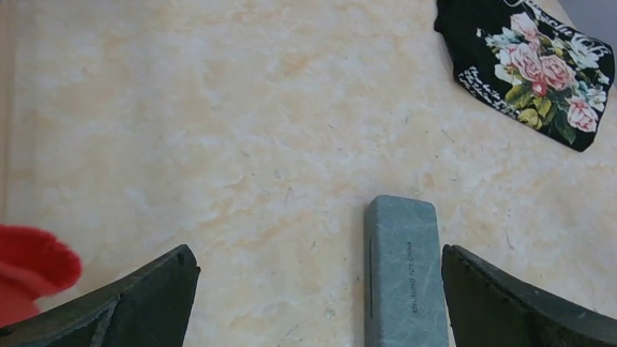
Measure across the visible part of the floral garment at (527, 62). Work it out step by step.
Real size: about 27.7 cm
Opposite edges: (438, 10), (604, 107)
Size in the image = sqrt((604 - 438)^2 + (107 - 10)^2) = 192 px
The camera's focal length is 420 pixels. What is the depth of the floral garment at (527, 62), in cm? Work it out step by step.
Distance = focal length * real size / size in the image = 420 * 27.7 / 192 = 60.6 cm
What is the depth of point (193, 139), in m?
0.412
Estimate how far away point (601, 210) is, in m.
0.540
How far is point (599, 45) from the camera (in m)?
0.663
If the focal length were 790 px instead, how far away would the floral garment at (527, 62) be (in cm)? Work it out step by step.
Distance = focal length * real size / size in the image = 790 * 27.7 / 192 = 114.0 cm
